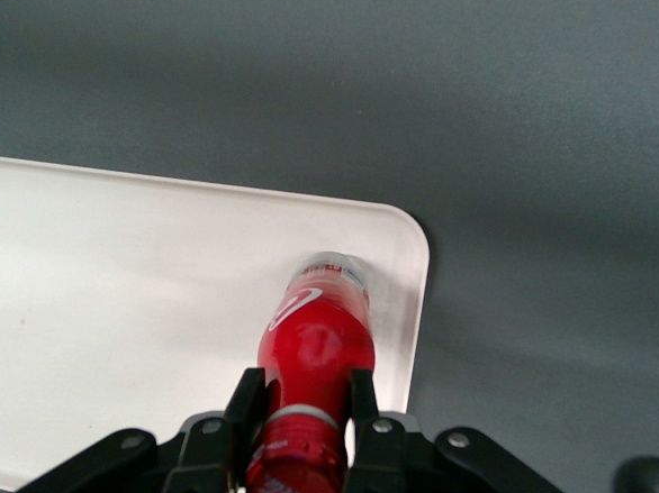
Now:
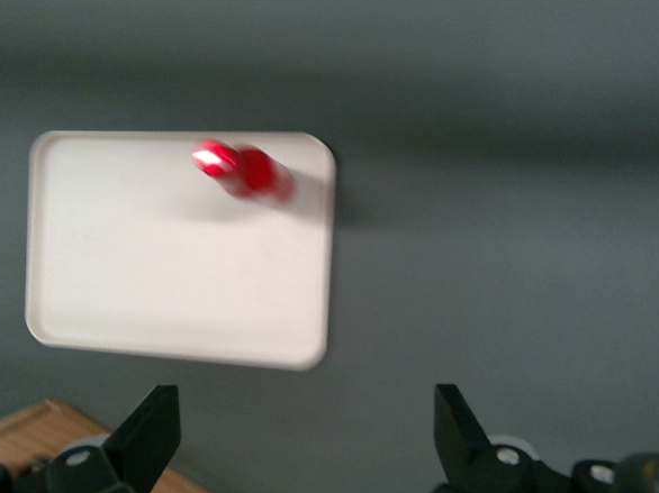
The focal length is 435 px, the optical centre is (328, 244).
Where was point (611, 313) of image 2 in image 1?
out of view
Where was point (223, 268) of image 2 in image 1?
hidden
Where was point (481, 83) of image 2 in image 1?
out of view
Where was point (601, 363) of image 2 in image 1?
out of view
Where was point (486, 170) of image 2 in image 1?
out of view
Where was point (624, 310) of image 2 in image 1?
out of view
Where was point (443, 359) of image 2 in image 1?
out of view
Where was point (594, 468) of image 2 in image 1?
on the gripper
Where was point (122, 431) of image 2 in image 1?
on the gripper
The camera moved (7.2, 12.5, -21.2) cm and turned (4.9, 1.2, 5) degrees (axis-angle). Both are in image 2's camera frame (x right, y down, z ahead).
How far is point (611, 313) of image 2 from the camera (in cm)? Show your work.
Same point in image 1: out of view, so can't triangulate
Depth by eye ~ 47.0 cm
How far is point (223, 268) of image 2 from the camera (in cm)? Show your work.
Same point in image 1: hidden, so can't triangulate
Depth by eye ~ 51.3 cm
